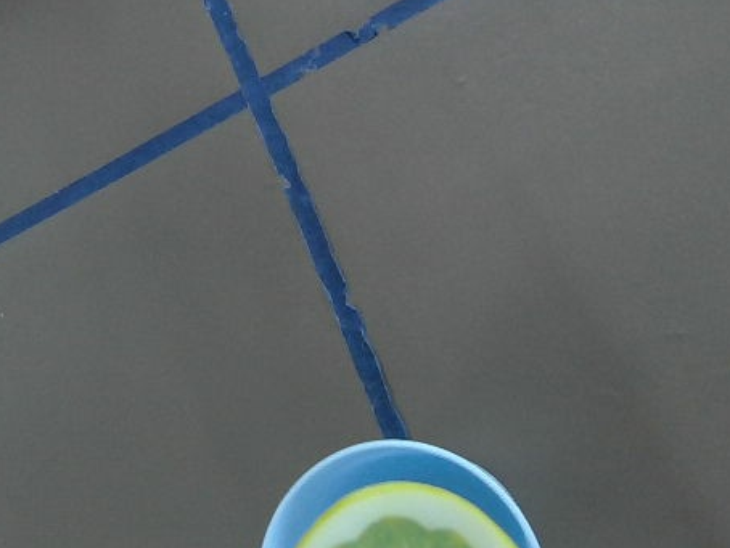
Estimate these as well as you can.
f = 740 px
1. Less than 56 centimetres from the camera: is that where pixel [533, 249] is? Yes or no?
Yes
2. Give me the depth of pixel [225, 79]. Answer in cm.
The camera is 33 centimetres from pixel [225, 79].
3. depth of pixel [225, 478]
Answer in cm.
The camera is 30 centimetres from pixel [225, 478].
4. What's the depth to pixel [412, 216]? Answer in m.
The camera is 0.30 metres from pixel [412, 216].
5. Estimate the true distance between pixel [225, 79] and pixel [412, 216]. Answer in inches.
~4 inches
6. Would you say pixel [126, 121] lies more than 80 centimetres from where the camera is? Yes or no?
No
